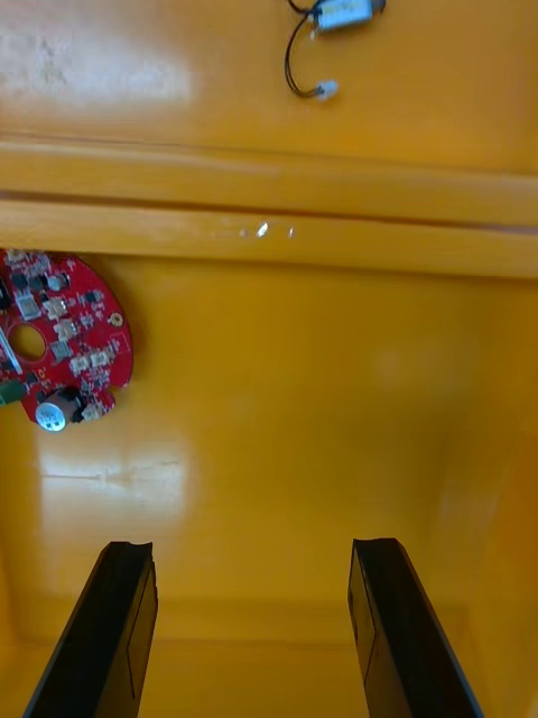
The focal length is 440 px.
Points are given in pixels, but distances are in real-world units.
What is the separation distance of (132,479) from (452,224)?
0.683 feet

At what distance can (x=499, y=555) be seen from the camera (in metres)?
0.263

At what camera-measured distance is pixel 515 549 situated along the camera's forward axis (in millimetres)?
250

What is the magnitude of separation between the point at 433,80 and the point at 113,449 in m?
0.237

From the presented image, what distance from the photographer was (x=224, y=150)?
19.1cm

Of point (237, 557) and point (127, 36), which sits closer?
point (127, 36)

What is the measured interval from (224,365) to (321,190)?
0.113 metres

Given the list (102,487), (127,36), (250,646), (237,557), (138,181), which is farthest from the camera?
(250,646)

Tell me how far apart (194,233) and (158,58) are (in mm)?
93

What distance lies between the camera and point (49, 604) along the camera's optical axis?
285 millimetres

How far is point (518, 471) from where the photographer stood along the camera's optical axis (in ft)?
0.821

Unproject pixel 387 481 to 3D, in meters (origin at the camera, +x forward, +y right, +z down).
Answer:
(0.255, 0.075, 0.078)

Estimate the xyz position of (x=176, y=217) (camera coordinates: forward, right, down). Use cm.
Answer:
(14.0, -2.6, -4.2)

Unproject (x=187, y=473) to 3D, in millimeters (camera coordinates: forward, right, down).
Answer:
(251, -40, 72)

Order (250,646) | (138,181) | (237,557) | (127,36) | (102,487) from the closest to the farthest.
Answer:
(138,181), (127,36), (102,487), (237,557), (250,646)

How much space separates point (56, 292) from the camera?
0.202 metres

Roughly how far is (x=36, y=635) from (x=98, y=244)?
29.1cm

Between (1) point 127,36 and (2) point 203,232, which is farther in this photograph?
(1) point 127,36

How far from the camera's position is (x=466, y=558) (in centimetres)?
27.7

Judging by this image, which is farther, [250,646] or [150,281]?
[250,646]

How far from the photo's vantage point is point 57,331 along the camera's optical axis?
0.672ft

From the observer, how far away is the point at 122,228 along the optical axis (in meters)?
0.141

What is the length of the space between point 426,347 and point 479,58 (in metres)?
0.129
